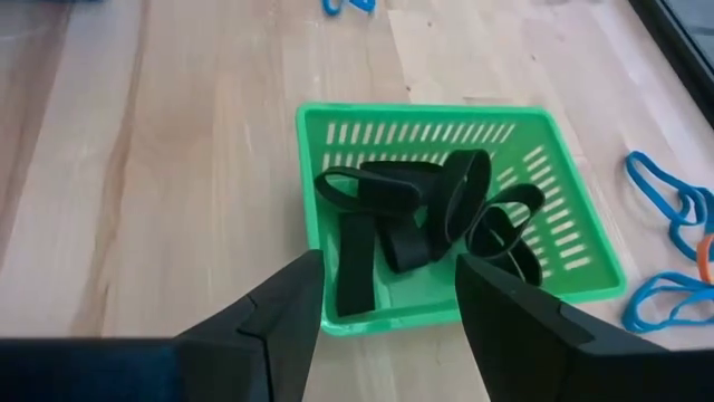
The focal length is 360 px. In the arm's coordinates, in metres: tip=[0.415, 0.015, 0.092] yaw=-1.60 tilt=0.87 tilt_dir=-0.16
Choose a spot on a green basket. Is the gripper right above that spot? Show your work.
Green basket: pixel (350, 134)
Spot straight below the gripper: (355, 319)
Offset right in the image ≈ -0.008 m
Offset up in the image ≈ 0.093 m
Image right, in the arm's axes = (cos(yaw), sin(yaw)) = (cos(-1.60), sin(-1.60)) = (-0.029, -1.000)
Image up, in the arm's axes = (-sin(yaw), cos(yaw)) = (1.000, -0.029)
Move = offset right × image right + offset up × image up = -0.008 × (-0.029, -1.000) + 0.093 × (1.000, -0.029) = (0.093, 0.005) m
Goal = tip + move = (0.415, 0.015) + (0.093, 0.005) = (0.508, 0.020) m
Distance to move = √(0.093² + 0.005²) = 0.093 m
Lined up (within 0.02 m)? 0.093 ≥ 0.02, so no
